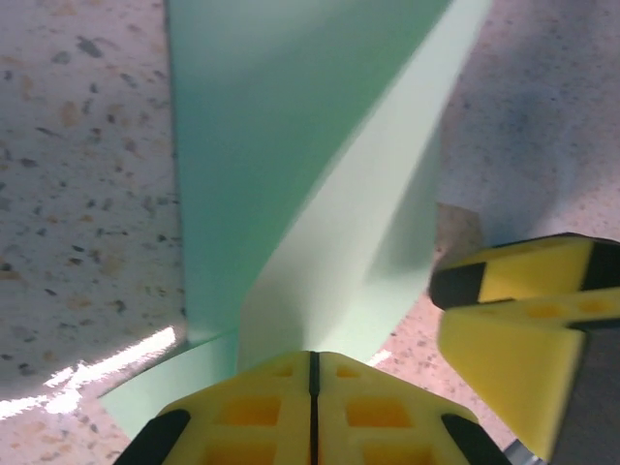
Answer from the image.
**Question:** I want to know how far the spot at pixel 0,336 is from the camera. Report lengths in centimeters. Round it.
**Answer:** around 8 centimeters

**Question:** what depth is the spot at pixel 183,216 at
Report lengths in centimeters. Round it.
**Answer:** around 10 centimeters

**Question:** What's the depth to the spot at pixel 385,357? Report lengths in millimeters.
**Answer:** around 159 millimeters

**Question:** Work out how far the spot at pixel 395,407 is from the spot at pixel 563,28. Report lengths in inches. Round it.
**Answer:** around 7 inches

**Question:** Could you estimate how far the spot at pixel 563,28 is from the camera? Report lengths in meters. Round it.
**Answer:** around 0.17 meters

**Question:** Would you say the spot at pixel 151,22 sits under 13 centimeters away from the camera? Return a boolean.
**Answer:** true

